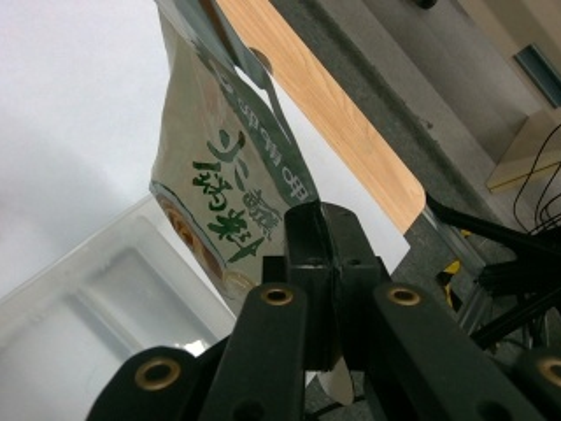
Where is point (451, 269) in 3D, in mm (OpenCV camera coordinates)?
(555, 191, 1226)

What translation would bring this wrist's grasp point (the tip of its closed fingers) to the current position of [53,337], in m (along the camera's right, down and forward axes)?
(-0.156, 0.074, 0.132)

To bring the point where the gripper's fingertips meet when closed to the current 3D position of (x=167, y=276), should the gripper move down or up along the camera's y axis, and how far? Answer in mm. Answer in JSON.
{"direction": "down", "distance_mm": 41}

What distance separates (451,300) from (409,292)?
50.07 inches

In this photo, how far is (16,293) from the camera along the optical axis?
0.243m

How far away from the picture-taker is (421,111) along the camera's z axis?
4.597 feet

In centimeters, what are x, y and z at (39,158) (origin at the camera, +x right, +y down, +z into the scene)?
(-17.5, -3.7, 27.5)

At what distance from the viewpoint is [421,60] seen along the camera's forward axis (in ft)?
4.892

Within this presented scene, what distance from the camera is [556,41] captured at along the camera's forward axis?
1.028 metres

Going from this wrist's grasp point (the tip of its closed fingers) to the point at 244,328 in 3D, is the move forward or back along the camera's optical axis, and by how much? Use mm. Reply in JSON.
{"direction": "back", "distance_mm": 49}

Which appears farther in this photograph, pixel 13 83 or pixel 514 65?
pixel 514 65

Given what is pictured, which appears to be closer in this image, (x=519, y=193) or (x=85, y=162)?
(x=85, y=162)

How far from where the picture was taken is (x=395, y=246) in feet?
1.274

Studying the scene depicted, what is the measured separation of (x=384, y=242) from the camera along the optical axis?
15.12 inches

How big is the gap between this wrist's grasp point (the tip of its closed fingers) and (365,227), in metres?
0.279

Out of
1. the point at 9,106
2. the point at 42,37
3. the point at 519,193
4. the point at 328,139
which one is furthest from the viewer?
the point at 519,193

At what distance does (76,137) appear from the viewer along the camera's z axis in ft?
0.951

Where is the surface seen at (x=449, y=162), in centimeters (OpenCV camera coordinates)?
(61.8, -17.6, 138.2)

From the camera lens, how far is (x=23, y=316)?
242mm

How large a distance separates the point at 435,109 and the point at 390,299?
1532 millimetres

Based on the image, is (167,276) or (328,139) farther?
(328,139)

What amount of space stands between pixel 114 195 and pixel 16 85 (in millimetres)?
110

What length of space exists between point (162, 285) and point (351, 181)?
211 millimetres

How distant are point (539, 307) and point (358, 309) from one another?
1217 millimetres

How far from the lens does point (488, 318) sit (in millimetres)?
1223

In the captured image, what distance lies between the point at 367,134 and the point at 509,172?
3.853 ft

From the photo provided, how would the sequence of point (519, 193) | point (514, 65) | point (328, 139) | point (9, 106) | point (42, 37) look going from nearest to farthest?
point (9, 106), point (42, 37), point (328, 139), point (514, 65), point (519, 193)
